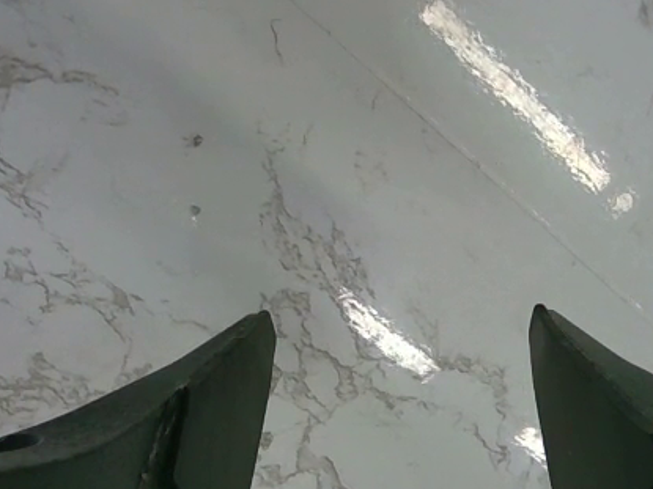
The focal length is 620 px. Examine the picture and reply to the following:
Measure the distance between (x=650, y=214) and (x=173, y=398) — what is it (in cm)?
19.8

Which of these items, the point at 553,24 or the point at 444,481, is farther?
the point at 444,481

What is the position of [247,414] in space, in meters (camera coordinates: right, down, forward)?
(-0.016, 0.035, 0.130)

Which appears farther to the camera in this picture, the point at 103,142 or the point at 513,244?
the point at 513,244

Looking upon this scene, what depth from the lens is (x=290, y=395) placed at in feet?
0.768

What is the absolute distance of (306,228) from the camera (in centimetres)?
21.4

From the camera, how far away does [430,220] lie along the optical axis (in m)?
0.216

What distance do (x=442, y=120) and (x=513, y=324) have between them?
85 millimetres

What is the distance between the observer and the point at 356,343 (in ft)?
0.752

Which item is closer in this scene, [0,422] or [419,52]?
[419,52]

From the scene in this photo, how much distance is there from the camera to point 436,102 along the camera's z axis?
0.203 metres

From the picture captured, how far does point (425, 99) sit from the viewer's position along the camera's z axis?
20.3 centimetres

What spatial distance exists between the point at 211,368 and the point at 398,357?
0.440ft

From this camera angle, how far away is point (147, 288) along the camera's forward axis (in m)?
0.216

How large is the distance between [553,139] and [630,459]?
0.496 ft

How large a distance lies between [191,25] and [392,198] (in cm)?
8.3

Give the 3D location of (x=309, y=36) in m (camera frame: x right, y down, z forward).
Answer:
(-0.005, -0.065, 0.194)

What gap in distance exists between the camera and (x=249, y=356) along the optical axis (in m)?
0.131

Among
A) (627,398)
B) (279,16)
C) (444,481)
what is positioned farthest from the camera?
(444,481)

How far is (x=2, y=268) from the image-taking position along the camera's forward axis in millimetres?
210

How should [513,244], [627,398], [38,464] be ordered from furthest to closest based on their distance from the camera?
[513,244] → [627,398] → [38,464]

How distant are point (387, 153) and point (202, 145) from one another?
0.197 ft

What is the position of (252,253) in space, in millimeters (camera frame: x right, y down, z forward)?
(-25, 3, 215)
